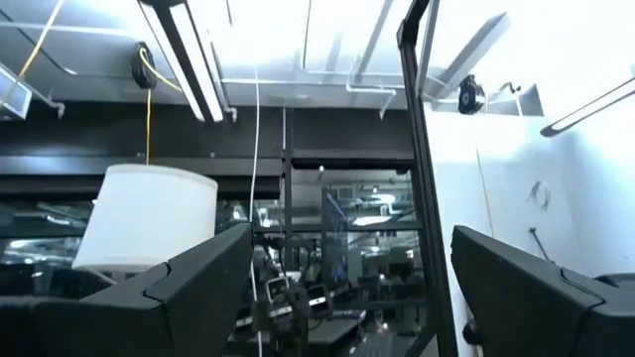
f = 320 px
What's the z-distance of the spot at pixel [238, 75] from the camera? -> about 319.7 cm
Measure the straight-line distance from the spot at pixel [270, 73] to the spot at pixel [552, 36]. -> about 266.7 cm
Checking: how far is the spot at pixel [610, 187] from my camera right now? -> about 253.3 cm
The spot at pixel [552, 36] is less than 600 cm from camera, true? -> yes
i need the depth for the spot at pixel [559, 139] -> about 305.7 cm
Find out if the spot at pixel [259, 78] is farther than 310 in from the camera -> no
